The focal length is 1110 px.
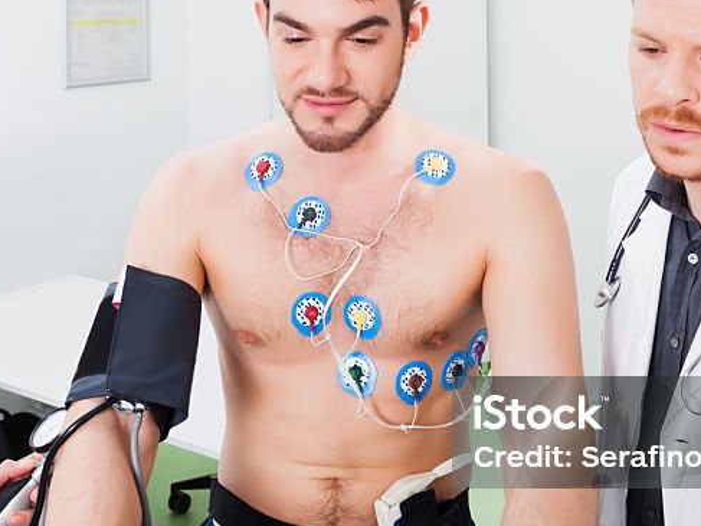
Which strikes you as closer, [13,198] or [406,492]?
[406,492]

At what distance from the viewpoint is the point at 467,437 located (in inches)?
61.8

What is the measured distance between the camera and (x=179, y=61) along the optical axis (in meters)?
4.70

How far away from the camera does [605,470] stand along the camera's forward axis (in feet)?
4.56

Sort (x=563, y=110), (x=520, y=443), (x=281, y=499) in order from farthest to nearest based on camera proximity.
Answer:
(x=563, y=110) > (x=281, y=499) > (x=520, y=443)

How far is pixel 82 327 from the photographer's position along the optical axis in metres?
3.55

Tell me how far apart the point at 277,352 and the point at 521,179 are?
1.30ft

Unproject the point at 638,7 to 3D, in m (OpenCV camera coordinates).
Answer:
(0.33, -0.29, 1.29)

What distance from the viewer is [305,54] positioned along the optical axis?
135 centimetres

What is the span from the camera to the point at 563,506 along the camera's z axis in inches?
48.6

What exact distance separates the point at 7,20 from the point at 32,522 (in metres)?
2.95

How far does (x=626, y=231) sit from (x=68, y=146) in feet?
10.1

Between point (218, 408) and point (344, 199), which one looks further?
point (218, 408)

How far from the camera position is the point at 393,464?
1.51m

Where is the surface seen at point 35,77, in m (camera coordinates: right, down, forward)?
(-1.15, -0.68, 4.04)

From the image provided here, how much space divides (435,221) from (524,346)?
223mm

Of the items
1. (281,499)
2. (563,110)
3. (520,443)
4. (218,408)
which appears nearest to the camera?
(520,443)

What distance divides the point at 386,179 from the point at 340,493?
0.43 m

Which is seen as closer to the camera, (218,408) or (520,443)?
(520,443)

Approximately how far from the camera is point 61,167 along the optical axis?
4.20 m

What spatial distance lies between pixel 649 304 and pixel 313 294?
43 cm

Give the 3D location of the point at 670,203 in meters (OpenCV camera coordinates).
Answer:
(0.41, -0.07, 1.43)

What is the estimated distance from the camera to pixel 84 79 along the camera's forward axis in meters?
4.24
